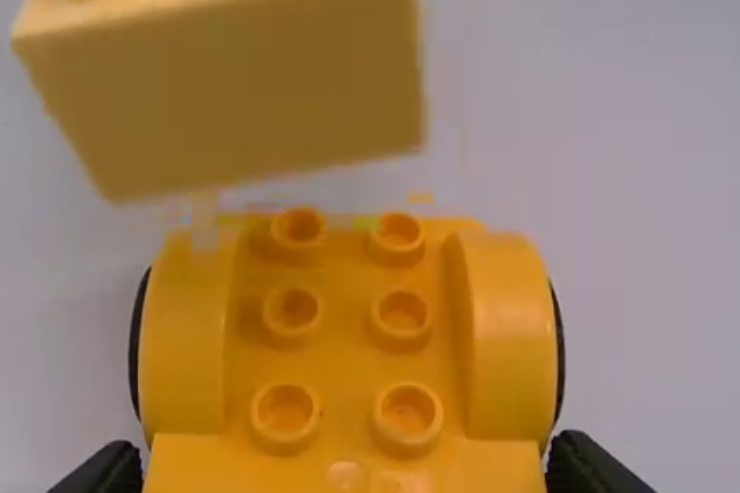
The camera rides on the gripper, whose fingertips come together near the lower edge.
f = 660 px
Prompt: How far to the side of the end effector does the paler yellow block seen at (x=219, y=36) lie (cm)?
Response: Left by 1.0 centimetres

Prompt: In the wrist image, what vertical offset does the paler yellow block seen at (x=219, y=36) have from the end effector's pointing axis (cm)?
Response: Up by 6.4 centimetres

